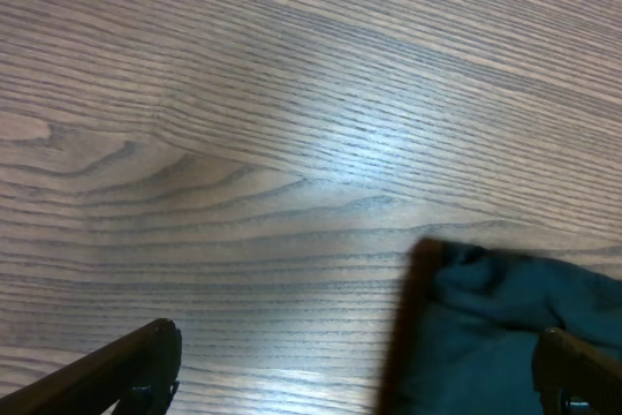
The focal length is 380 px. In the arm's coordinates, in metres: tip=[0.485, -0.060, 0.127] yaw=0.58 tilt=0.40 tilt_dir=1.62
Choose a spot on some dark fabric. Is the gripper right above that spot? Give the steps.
Dark fabric: at (502, 295)
Spot straight below the gripper: (311, 239)
Error right in the picture ≈ 0.124 m
Error up in the picture ≈ -0.039 m
Picture right, in the arm's axes = (cos(yaw), sin(yaw)) = (cos(0.58), sin(0.58)) = (0.836, 0.548)
Picture up, in the arm's axes = (-sin(yaw), cos(yaw)) = (-0.548, 0.836)
Move = error right × picture right + error up × picture up = 0.124 × (0.836, 0.548) + (-0.039) × (-0.548, 0.836) = (0.125, 0.035) m
New position = tip + move = (0.485, -0.060) + (0.125, 0.035) = (0.610, -0.025) m
Length of the move = √(0.125² + 0.035²) = 0.130 m
Lined up (within 0.02 m)? 0.130 ≥ 0.02, so no
